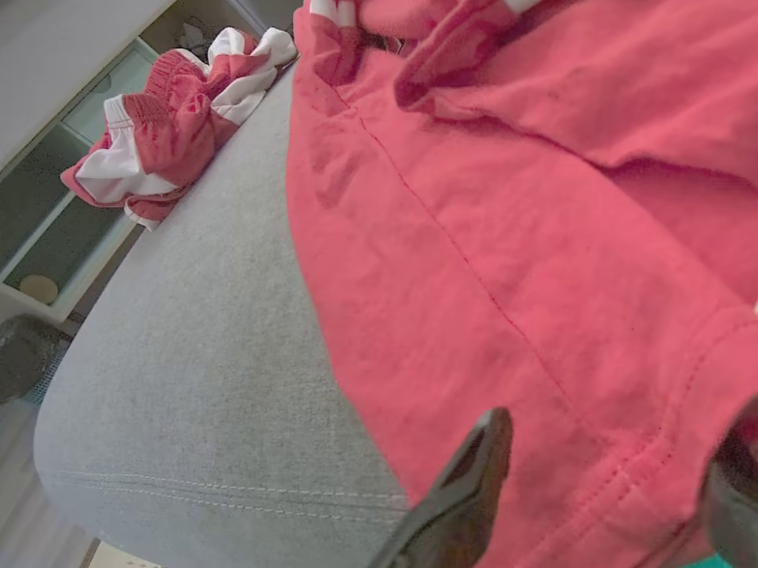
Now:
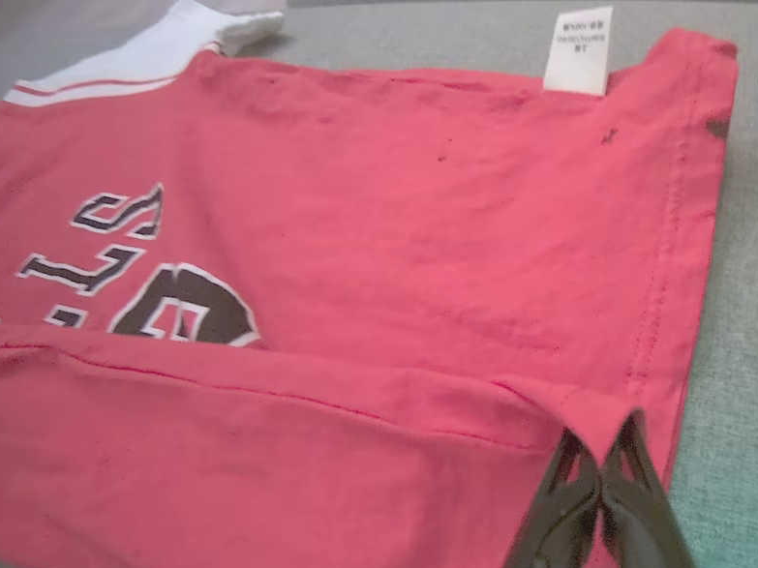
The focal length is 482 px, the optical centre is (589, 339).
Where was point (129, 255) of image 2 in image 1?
out of view
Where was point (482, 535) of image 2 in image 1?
out of view
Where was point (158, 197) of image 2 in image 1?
out of view
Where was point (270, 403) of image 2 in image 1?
out of view
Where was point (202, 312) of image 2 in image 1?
out of view
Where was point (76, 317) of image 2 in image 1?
out of view
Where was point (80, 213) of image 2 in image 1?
out of view
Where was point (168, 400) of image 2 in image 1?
out of view
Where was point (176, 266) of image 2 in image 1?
out of view
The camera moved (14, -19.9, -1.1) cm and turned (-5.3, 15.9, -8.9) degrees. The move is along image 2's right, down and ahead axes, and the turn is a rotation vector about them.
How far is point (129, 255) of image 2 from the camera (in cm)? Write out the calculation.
Match in image 1: out of view, so can't triangulate
Estimated depth ≈ 18.8 cm
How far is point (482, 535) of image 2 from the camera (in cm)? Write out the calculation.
Match in image 1: out of view, so can't triangulate
Estimated depth ≈ 12.3 cm
